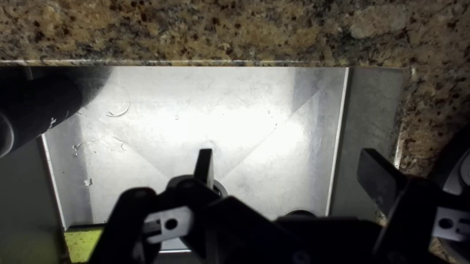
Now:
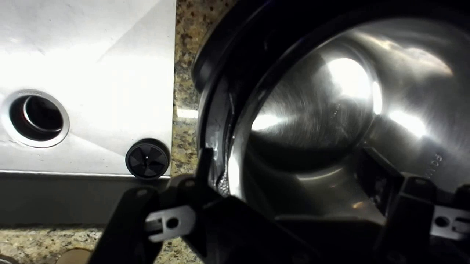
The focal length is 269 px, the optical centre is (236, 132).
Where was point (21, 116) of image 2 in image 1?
hidden
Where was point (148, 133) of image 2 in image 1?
[302, 205]
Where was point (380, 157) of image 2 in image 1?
on the gripper
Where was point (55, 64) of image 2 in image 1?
[222, 152]
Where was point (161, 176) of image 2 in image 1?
hidden
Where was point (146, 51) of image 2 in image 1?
[307, 131]
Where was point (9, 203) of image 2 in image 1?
out of view
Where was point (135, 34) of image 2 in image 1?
[298, 117]
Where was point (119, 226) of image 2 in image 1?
on the gripper
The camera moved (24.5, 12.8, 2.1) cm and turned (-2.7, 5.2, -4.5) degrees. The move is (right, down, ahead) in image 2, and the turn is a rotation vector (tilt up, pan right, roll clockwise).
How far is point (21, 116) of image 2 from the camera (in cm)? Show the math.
Match in image 1: hidden, so can't triangulate
Depth by eye: about 50.7 cm
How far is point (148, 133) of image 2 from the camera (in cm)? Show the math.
Match in image 1: (302, 205)
Lens distortion: small
Without the rotation = (302, 205) rotated by (2.7, -5.2, 4.5) degrees = (271, 194)
Disparity in x = 271 - 148 = 123 px
Pixels from centre = 271 - 236 = 35 px
Depth = (focal length * move right - pixels from centre * move ahead) / disparity = (269 * 24.5 - 35 * 2.1) / 123 = (6590.5 - 73.5) / 123 = 6517 / 123 = 53.0 cm
